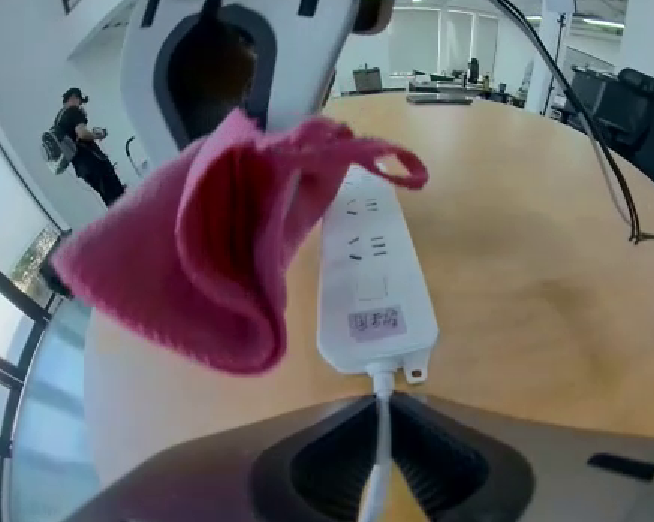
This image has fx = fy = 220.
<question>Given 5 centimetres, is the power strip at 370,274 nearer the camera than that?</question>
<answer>No.</answer>
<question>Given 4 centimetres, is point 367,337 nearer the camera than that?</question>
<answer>No.</answer>
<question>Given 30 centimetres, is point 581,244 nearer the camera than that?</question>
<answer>Yes.</answer>
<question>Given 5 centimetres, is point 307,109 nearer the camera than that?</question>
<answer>No.</answer>
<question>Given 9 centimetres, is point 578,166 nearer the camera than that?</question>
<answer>No.</answer>
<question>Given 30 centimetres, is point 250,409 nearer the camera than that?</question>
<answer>Yes.</answer>
